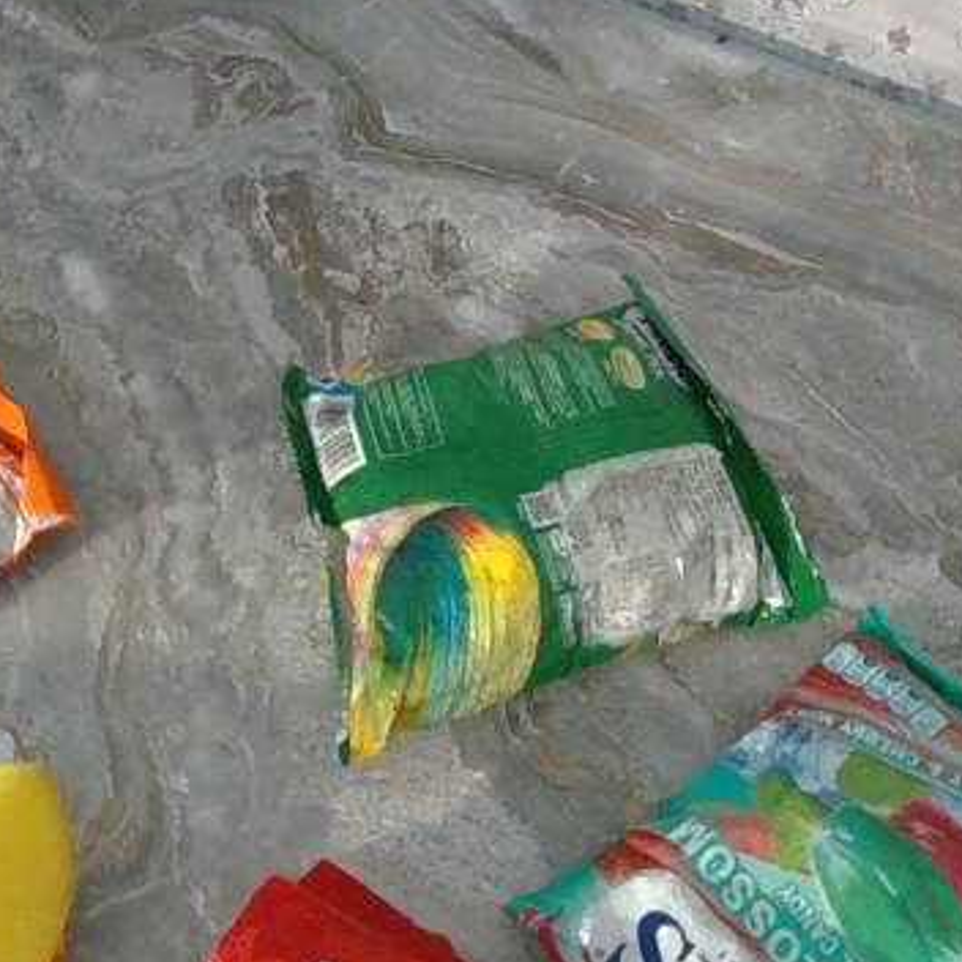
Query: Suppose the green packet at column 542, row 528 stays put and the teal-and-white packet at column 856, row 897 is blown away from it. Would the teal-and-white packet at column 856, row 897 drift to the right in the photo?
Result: yes
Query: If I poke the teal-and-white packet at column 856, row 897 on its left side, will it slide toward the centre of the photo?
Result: no
